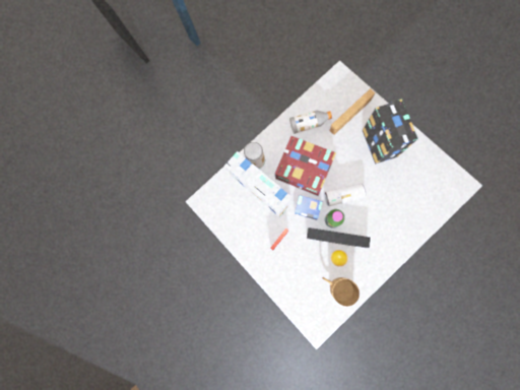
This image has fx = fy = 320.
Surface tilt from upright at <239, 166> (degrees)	90
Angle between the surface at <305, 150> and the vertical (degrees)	90
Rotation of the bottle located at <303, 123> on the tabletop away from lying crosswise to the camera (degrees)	15
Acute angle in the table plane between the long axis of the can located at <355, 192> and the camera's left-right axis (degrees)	13
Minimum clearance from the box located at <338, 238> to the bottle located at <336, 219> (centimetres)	1.5
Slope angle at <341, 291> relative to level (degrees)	0
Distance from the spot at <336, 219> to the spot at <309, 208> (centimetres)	12.3
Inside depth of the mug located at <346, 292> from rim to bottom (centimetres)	9.2
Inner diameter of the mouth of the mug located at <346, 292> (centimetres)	8.2
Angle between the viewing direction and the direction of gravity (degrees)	11
